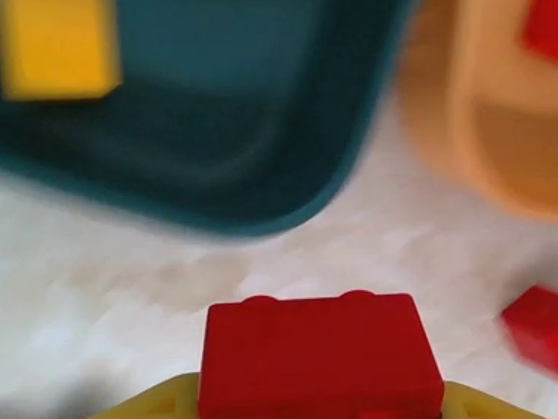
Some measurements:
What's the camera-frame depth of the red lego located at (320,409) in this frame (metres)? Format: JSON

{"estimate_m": 0.072}

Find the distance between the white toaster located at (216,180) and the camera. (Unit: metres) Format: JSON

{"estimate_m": null}

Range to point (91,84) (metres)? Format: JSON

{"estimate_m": 0.202}

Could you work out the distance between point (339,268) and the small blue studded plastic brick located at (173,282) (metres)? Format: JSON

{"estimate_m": null}

